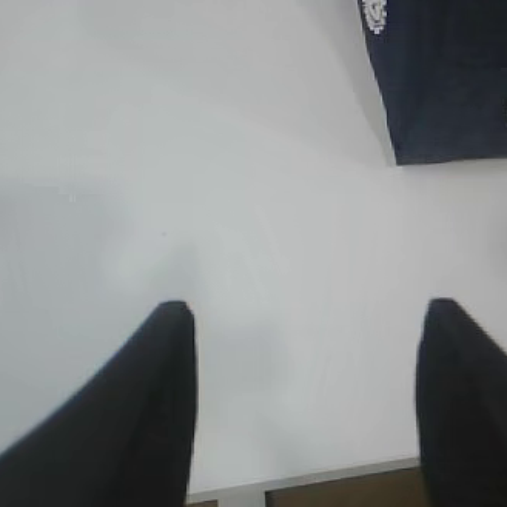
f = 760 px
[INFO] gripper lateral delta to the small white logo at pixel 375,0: Right: 3.9 cm
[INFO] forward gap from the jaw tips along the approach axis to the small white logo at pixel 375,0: 30.4 cm
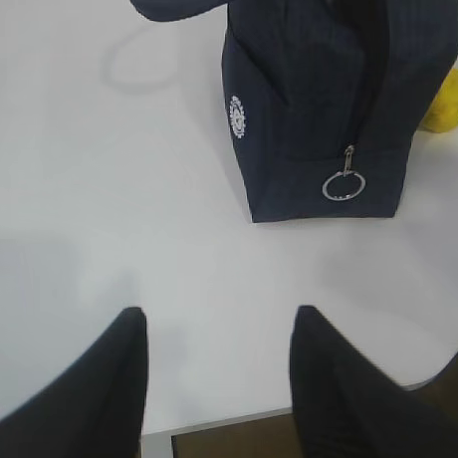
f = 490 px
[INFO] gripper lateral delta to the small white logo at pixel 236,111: Right: 1.7 cm
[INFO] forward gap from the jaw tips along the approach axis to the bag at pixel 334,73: 20.8 cm
